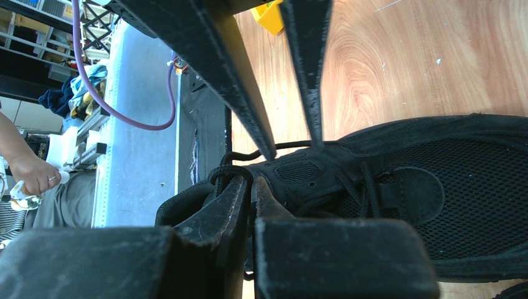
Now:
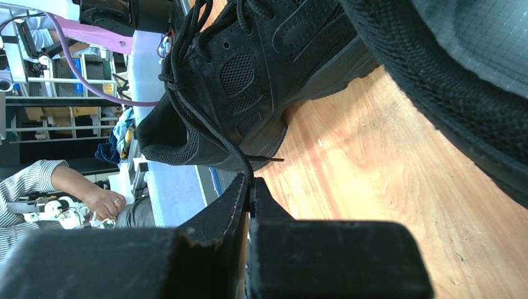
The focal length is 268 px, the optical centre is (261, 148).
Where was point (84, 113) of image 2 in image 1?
[30, 26]
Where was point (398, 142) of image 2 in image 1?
out of view
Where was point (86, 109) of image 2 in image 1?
[34, 23]
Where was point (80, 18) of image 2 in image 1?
[106, 5]
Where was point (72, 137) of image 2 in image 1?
[3, 46]
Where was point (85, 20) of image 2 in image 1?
[113, 11]
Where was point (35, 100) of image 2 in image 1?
out of view
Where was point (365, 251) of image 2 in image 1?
on the gripper
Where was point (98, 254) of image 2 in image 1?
on the gripper
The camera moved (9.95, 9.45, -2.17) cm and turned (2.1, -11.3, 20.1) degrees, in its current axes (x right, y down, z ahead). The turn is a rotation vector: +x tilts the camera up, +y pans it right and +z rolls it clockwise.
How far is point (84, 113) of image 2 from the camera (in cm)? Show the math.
In image 1: (30, 26)
Lens distortion: small
Corrected for the turn = (30, 26) rotated by (-2.1, 11.3, -20.1) degrees = (90, 119)
Shift in x = 90 - 84 = 6 px, too small to triangulate
Estimated depth: about 433.3 cm
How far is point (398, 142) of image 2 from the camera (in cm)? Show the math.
In image 1: out of view, so can't triangulate
Estimated depth: about 16.2 cm
